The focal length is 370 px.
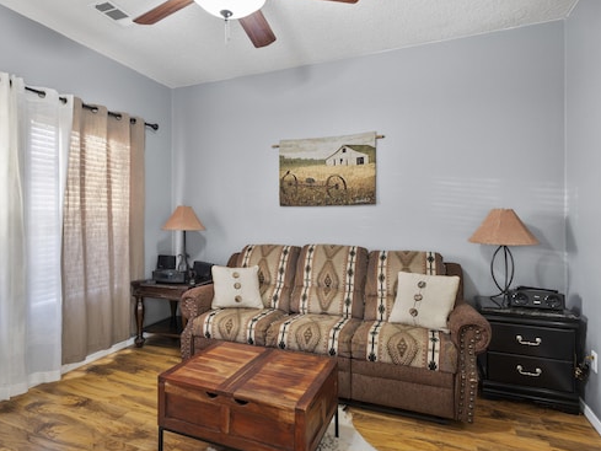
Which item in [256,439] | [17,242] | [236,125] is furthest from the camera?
[236,125]

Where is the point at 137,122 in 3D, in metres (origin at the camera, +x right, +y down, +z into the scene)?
(-1.62, -1.02, 3.52)

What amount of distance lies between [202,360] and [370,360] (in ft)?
3.59

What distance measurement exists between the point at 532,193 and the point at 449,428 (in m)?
1.88

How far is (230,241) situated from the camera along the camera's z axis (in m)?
3.90

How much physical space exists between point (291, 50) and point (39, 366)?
3.30m

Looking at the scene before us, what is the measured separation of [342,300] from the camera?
3075 millimetres

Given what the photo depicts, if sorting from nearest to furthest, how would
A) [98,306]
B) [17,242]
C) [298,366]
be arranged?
1. [298,366]
2. [17,242]
3. [98,306]

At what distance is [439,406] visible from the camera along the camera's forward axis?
7.60 ft

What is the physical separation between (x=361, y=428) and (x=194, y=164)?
3.07 metres

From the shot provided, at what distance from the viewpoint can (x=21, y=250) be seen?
7.92 ft

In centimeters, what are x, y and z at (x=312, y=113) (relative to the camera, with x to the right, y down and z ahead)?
(10, -108, 364)

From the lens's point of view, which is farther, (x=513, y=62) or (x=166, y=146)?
(x=166, y=146)

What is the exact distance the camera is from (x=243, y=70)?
373 centimetres

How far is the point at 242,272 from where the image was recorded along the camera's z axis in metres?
3.20

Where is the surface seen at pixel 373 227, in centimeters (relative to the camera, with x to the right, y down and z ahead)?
(65, 2, 345)

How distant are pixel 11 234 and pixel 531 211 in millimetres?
3830

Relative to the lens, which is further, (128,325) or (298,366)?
(128,325)

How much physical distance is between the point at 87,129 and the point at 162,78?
121cm

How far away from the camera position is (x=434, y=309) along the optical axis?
267 cm

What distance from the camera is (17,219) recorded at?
2.40m

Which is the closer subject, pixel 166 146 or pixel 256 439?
pixel 256 439

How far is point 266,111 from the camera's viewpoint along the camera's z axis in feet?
12.4
